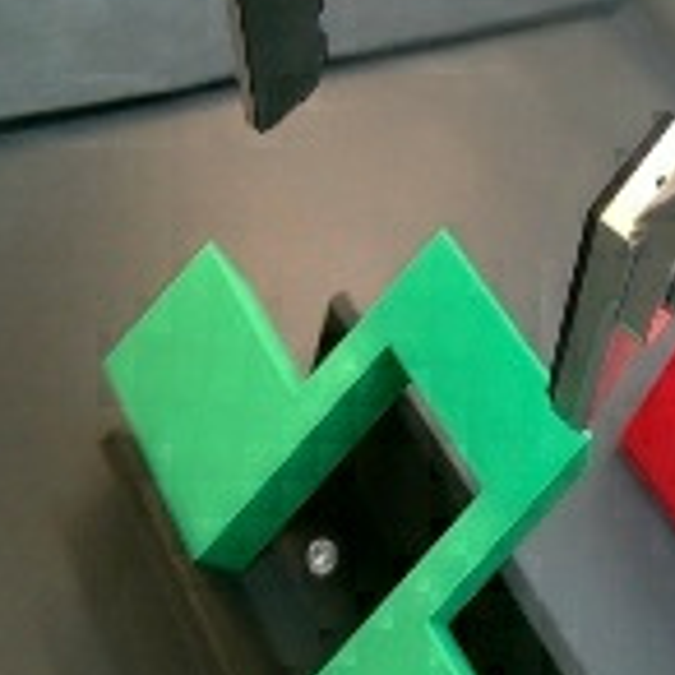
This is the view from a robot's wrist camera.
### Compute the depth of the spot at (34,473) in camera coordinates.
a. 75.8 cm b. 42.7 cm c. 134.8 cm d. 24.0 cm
d

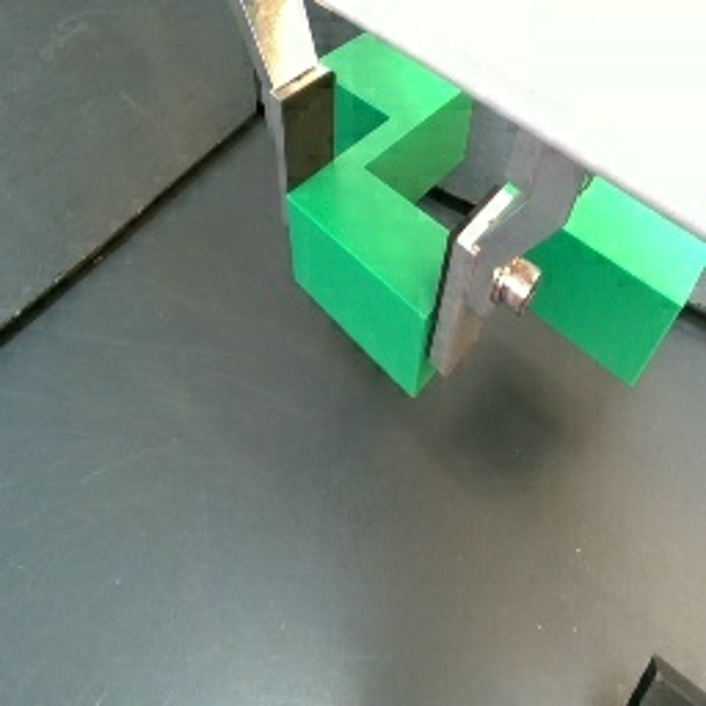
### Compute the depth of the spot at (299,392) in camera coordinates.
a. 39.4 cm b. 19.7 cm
b

